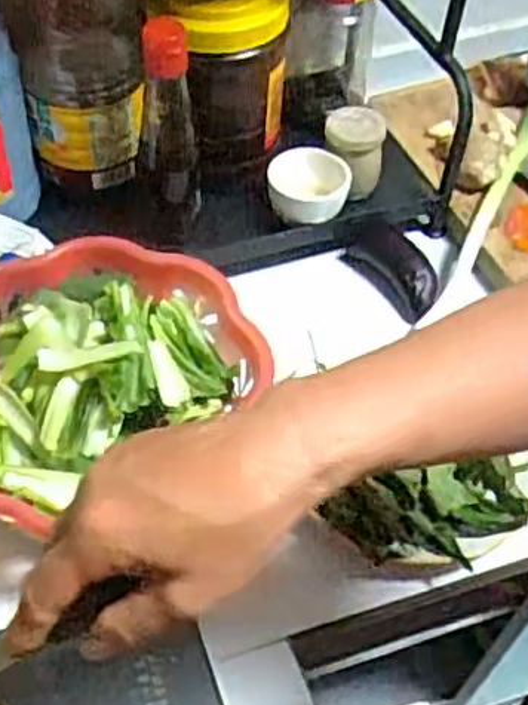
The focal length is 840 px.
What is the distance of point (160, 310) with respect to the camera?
649 mm

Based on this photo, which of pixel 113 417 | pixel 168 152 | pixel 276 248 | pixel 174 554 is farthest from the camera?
pixel 276 248

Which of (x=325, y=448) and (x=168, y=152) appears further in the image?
(x=168, y=152)

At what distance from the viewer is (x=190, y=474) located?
31.1cm

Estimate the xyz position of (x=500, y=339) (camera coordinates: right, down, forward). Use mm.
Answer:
(92, -6, 346)

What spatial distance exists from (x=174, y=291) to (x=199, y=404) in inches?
4.11

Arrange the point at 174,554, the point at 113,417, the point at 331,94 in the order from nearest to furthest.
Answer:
1. the point at 174,554
2. the point at 113,417
3. the point at 331,94

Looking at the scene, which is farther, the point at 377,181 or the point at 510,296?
the point at 377,181

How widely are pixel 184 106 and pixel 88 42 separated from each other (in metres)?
0.094

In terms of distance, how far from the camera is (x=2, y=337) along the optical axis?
2.046 ft

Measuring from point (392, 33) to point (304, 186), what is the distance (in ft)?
0.961

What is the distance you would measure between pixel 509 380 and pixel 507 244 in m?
0.472

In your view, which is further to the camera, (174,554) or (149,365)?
(149,365)

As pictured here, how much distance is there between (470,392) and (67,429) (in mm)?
345

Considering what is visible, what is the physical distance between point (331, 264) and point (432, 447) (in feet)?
1.566

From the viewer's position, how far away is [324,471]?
316 millimetres

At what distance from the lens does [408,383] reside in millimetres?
331

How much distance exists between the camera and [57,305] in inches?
24.64

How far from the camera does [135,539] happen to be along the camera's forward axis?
1.000ft

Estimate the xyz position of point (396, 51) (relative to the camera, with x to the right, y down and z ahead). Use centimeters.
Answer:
(14.6, -33.8, 95.1)

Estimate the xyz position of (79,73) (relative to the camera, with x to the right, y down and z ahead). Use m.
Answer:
(-0.153, -0.231, 0.674)

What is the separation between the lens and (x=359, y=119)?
777 millimetres

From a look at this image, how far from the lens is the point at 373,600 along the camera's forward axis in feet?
1.992
